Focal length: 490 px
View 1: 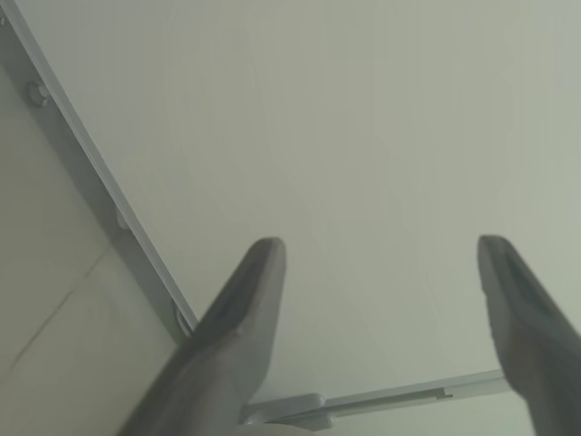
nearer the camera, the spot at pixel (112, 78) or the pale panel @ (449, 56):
the pale panel @ (449, 56)
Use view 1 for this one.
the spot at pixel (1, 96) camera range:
0.719 m
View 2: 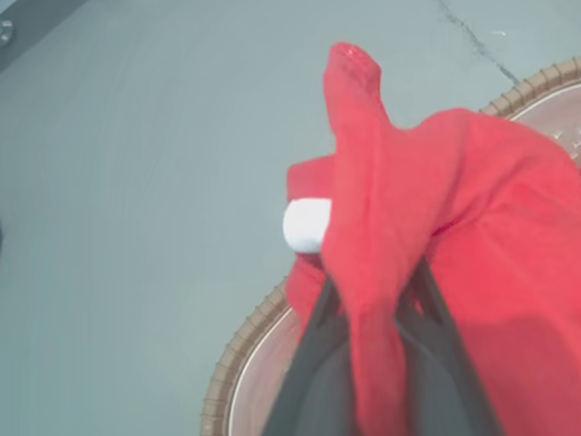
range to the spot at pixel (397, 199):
0.088 m
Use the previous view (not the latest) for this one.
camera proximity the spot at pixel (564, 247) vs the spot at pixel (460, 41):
the spot at pixel (460, 41)
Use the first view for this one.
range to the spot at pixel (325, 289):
0.864 m
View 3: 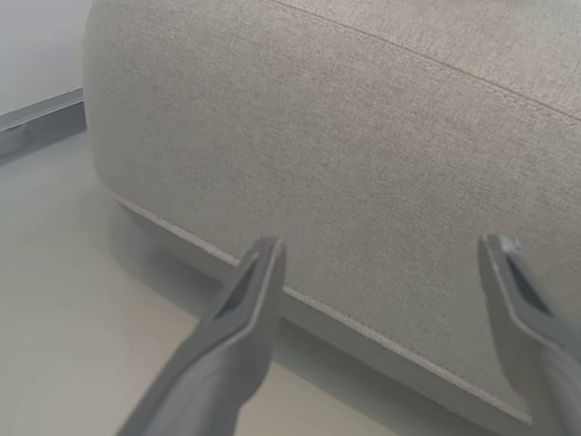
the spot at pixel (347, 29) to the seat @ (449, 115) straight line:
0.086 m
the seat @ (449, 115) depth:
0.268 m
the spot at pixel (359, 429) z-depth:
0.447 m
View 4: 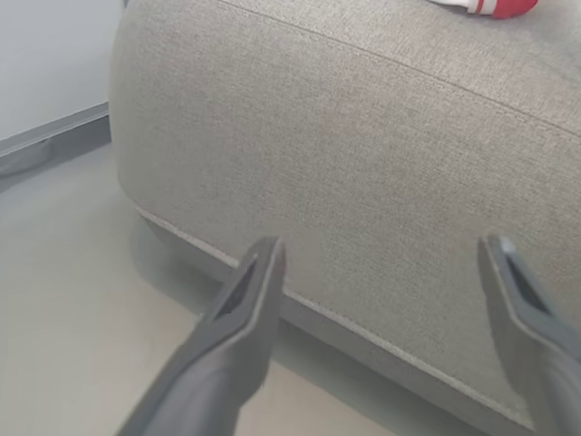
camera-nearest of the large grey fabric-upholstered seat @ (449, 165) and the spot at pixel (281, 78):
the large grey fabric-upholstered seat @ (449, 165)
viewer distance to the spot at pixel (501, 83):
0.273 m
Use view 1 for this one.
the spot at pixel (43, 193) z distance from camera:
0.762 m
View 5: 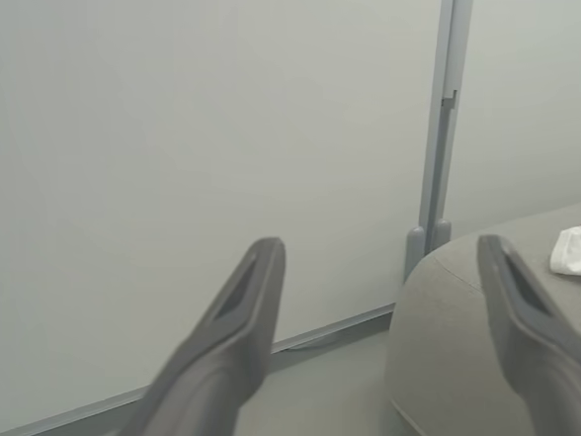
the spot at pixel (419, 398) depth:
0.604 m
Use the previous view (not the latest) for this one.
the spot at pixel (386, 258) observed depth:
0.343 m
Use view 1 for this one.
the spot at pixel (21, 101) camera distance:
0.756 m
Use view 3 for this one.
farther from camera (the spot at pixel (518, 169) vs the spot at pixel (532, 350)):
the spot at pixel (518, 169)
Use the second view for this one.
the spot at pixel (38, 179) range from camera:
0.534 m
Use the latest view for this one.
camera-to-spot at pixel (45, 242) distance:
0.640 m
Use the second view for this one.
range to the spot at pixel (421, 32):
0.412 m
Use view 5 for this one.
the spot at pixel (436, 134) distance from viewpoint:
0.878 m
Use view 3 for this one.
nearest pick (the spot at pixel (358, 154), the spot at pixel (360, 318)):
the spot at pixel (358, 154)
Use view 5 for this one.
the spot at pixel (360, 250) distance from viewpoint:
0.897 m
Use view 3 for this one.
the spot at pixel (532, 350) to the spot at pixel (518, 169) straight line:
0.214 m
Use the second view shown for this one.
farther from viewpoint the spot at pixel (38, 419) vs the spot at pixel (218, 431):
the spot at pixel (38, 419)
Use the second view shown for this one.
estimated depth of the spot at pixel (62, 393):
0.463 m
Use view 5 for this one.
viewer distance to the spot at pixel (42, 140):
0.592 m
